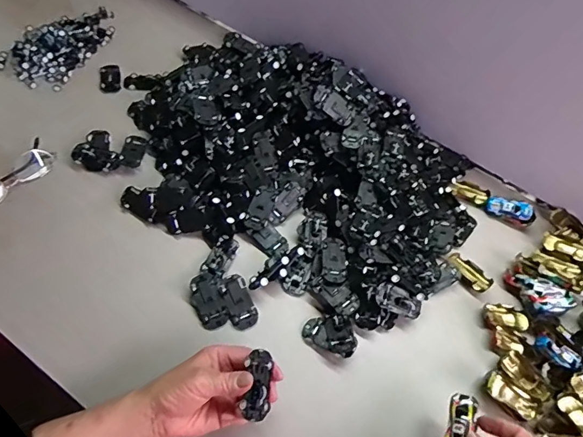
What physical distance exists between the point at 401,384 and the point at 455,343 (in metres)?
0.086

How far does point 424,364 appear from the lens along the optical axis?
505mm

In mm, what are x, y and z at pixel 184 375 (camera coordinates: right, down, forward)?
(-103, 151, 421)

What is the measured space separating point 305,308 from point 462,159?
0.352m

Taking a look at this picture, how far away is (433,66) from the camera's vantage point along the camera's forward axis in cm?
71.8

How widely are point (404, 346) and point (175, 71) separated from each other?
543 millimetres

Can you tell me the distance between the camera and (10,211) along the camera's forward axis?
57.7 centimetres

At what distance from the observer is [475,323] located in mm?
539

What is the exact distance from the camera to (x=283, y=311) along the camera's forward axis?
1.723 feet

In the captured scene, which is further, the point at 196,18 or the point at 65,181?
the point at 196,18

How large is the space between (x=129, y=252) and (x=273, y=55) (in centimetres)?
37.4

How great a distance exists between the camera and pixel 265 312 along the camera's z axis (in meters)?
0.522

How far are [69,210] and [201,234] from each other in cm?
18.2

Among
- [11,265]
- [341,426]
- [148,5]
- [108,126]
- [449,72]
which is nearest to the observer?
[341,426]

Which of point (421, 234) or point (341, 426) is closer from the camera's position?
point (341, 426)

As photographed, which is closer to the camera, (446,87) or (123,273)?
(123,273)

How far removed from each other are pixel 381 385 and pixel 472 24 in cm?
56.2

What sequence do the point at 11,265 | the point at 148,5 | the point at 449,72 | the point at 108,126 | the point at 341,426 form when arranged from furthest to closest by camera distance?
the point at 148,5 > the point at 449,72 > the point at 108,126 > the point at 11,265 > the point at 341,426

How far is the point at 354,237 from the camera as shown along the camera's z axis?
1.793 feet

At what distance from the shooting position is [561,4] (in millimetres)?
642

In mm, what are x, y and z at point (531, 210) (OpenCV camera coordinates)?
(351, -11, 617)

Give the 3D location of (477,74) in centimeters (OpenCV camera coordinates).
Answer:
(31.3, -24.2, 71.3)

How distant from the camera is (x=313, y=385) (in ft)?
1.609
